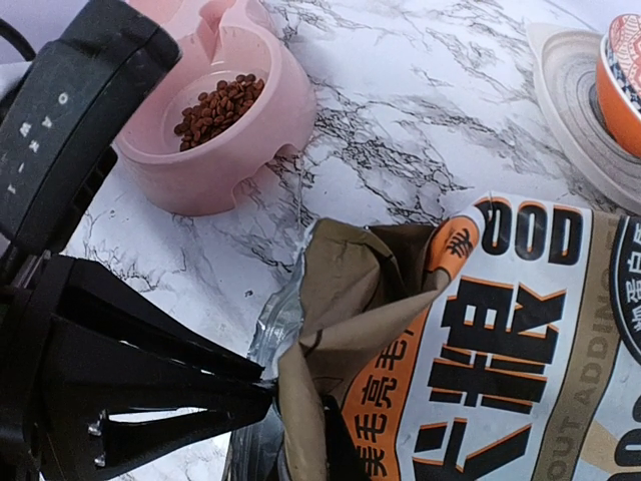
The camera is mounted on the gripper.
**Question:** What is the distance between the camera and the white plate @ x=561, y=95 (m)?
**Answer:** Around 0.211 m

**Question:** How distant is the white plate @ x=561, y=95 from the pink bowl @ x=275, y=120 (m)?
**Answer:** Around 0.227 m

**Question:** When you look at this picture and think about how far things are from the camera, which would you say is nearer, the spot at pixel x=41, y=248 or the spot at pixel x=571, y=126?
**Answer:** The spot at pixel x=41, y=248

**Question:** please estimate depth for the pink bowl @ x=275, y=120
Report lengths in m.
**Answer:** Around 0.210 m

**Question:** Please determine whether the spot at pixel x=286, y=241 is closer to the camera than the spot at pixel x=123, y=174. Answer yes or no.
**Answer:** Yes

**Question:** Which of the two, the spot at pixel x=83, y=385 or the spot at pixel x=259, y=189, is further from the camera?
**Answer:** The spot at pixel x=259, y=189

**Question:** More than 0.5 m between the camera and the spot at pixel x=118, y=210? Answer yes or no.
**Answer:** No

